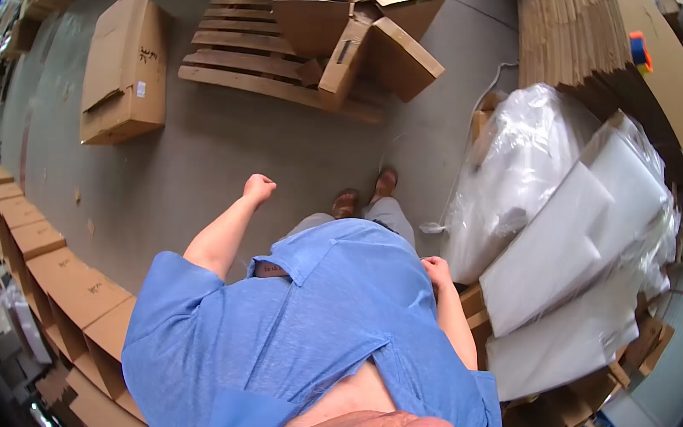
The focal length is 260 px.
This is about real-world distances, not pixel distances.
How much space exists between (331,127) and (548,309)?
4.171 ft

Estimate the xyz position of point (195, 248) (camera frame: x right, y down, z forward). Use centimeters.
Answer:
(-26.1, 6.5, 41.2)

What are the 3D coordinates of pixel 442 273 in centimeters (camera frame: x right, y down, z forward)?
(26.6, 16.1, 64.7)

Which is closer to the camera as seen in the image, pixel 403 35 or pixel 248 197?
pixel 248 197

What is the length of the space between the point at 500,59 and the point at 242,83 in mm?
1568

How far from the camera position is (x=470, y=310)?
1019 mm

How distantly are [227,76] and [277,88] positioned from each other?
0.30m

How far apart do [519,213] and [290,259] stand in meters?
0.94

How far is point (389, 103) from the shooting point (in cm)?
128.6

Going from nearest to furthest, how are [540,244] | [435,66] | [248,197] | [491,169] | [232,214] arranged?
[232,214]
[248,197]
[540,244]
[435,66]
[491,169]

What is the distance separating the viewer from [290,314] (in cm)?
23.2

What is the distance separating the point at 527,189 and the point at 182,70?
1.87 metres

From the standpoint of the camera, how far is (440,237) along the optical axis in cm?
147.8

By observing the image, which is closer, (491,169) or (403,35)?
(403,35)

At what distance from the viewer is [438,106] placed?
1285mm

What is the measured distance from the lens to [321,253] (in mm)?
326

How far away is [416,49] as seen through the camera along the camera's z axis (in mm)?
743

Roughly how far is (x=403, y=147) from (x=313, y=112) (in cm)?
52.8

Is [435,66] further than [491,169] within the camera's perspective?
No

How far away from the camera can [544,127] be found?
763mm

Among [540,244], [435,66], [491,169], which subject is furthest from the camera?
[491,169]

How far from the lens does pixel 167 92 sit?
126.8 cm

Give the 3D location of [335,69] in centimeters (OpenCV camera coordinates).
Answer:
(-2.1, -47.4, 77.2)
